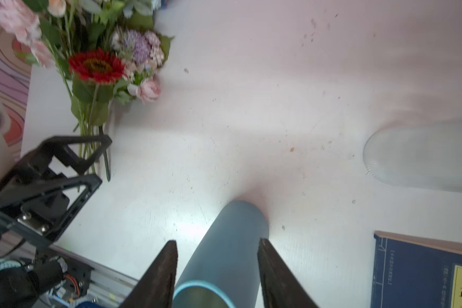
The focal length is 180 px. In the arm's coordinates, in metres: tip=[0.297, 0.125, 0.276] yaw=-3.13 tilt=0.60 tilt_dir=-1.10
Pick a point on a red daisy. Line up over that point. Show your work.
Red daisy: pixel (97, 65)
Going straight down, the gripper lands at: (254, 183)
Error right in the picture ≈ -0.284 m
Error up in the picture ≈ 0.211 m
Picture right, in the arm's axes = (cos(yaw), sin(yaw)) = (cos(-3.13), sin(-3.13)) = (-1.000, -0.012)
Picture up, in the arm's axes = (-sin(yaw), cos(yaw)) = (0.012, -1.000)
Move = error right × picture right + error up × picture up = -0.284 × (-1.000, -0.012) + 0.211 × (0.012, -1.000) = (0.287, -0.208) m
Goal = tip + move = (0.297, 0.125) + (0.287, -0.208) = (0.584, -0.083) m
Length of the move = √(0.287² + (-0.208)²) = 0.354 m
Lined up already (within 0.02 m)? 0.354 ≥ 0.02, so no
